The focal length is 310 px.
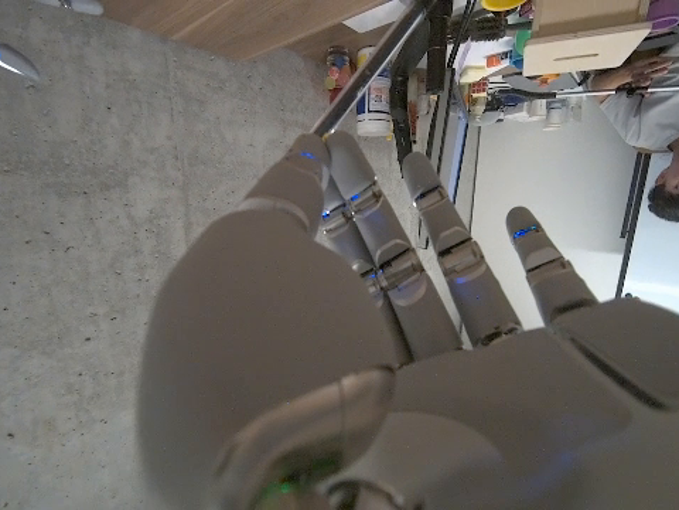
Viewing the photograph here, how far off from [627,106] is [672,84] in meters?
0.169

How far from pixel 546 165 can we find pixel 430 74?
66.76 inches

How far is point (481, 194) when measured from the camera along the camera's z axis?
2165mm

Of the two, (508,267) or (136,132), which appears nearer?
(136,132)

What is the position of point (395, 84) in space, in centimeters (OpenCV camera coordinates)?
(14.2, -39.2, 80.0)

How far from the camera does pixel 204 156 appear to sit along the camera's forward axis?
2.733 ft

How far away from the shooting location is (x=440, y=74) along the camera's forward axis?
573mm

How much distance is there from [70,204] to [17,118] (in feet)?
0.476

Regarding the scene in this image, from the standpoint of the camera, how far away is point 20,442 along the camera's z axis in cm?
63.5

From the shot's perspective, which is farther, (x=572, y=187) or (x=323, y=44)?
(x=572, y=187)

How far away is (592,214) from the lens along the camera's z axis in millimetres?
1716

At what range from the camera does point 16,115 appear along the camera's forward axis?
0.593 metres

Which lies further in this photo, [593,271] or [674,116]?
[593,271]

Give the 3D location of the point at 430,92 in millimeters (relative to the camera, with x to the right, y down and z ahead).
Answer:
(171, -276, 587)

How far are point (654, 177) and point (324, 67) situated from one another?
154.5 cm

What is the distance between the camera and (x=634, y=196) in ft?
4.681

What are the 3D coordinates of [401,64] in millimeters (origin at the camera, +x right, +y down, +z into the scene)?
(151, -421, 770)

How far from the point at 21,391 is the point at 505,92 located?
185.6 cm

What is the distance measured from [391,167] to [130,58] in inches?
38.90

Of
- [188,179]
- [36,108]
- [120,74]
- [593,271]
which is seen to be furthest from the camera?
[593,271]

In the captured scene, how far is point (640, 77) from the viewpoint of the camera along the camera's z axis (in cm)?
105.5

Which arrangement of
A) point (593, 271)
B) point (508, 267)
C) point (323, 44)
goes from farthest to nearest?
point (508, 267)
point (593, 271)
point (323, 44)

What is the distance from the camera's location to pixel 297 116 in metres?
1.030
